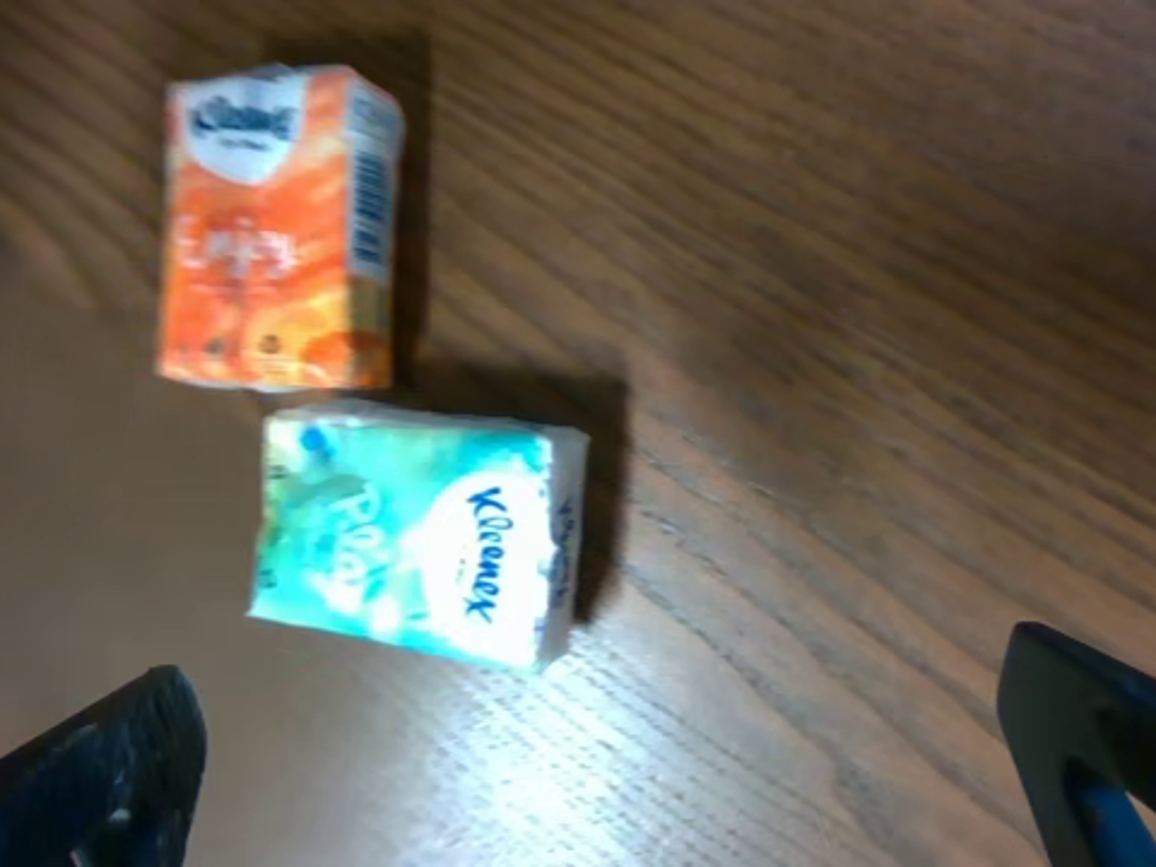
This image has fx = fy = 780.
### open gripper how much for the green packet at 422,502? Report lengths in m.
I'd estimate 0.050 m.

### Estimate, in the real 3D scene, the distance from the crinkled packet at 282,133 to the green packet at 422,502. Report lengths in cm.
I get 9.4 cm.

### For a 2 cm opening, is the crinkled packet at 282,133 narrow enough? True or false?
False

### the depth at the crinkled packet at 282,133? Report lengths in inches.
Roughly 7.2 in.

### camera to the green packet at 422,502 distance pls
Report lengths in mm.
It's roughly 166 mm from the lens.

